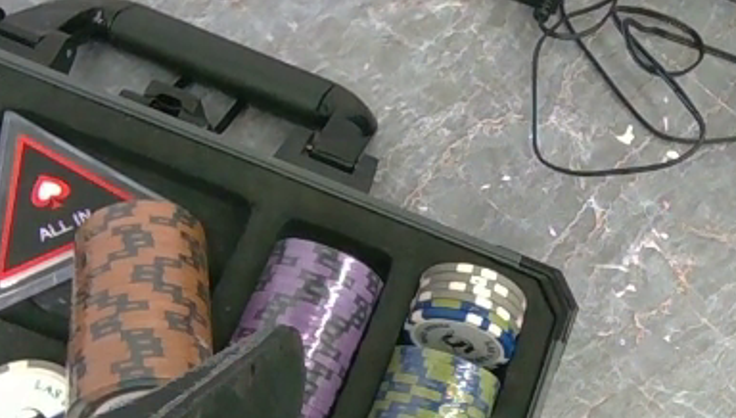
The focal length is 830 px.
### Estimate the distance from the camera to the spot at (188, 355). In cm, please. Reply in plain English.
It's roughly 25.4 cm from the lens.

### Which is further into the scene, the spot at (439, 294) or the spot at (411, 139)? Reply in plain English.
The spot at (411, 139) sits farther back.

### Distance of the spot at (175, 221) from camera < 70 cm?
Yep

### How far back from the lens is the spot at (382, 94), in cm? Reply in plain English.
Approximately 38.6 cm.

### How far does the camera sit from the spot at (422, 162), in cm? Reply in plain English.
Roughly 37.5 cm.

### The spot at (367, 275) — depth, in cm? Reply in plain English.
Looks like 29.2 cm.

### Please compute the straight-line distance between the spot at (188, 355) and the spot at (382, 94). In cm, please. Reply in plain English.
Around 17.2 cm.

### I want to know how far the spot at (175, 221) is from the spot at (367, 275). In cm, please. Reply in plain English.
roughly 6.4 cm

